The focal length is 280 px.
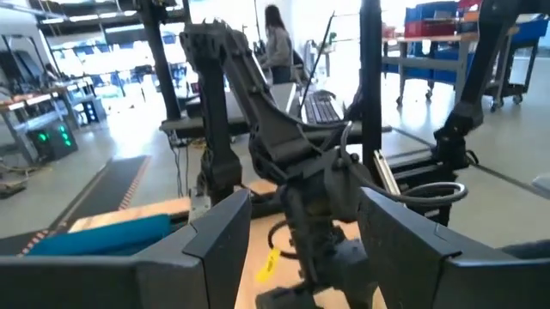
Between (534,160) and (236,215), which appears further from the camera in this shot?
(534,160)

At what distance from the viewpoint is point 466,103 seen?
0.65m

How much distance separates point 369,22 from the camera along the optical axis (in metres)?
0.54

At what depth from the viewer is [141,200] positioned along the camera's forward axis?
2558 millimetres

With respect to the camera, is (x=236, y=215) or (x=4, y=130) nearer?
(x=236, y=215)

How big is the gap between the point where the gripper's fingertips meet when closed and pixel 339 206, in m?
0.18

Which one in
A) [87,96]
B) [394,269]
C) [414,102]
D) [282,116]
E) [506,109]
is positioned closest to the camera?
[394,269]

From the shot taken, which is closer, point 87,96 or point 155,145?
point 155,145

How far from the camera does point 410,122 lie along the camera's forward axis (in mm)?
3559

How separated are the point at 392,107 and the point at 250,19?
252.4 cm

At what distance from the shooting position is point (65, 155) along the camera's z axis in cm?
402.5

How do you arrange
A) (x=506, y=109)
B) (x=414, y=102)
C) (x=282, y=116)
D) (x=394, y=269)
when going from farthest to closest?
1. (x=414, y=102)
2. (x=506, y=109)
3. (x=282, y=116)
4. (x=394, y=269)

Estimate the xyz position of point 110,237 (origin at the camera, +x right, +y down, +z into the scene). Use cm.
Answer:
(-33.7, 16.2, 55.7)

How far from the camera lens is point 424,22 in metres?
3.80

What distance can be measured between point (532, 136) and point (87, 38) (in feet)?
20.69

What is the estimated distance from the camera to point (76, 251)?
55.1 cm

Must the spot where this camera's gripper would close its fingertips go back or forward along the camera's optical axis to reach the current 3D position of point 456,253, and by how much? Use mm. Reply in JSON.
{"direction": "back", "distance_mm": 50}

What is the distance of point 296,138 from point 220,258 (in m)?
0.31

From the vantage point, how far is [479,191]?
2022mm

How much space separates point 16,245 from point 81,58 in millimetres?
3642

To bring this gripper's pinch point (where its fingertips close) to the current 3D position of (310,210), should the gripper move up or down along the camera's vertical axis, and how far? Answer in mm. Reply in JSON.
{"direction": "down", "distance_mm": 41}

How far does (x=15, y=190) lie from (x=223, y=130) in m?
3.81

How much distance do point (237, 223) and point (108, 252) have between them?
1.992ft

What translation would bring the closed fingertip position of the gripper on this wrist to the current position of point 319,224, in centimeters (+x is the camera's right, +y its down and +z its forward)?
(3.7, 5.7, 20.7)

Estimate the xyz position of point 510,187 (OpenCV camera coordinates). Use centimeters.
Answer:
(171.4, 22.2, 202.0)

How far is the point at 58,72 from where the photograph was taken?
14.799ft

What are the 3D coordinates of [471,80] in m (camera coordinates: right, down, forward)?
(0.440, -0.175, 0.624)
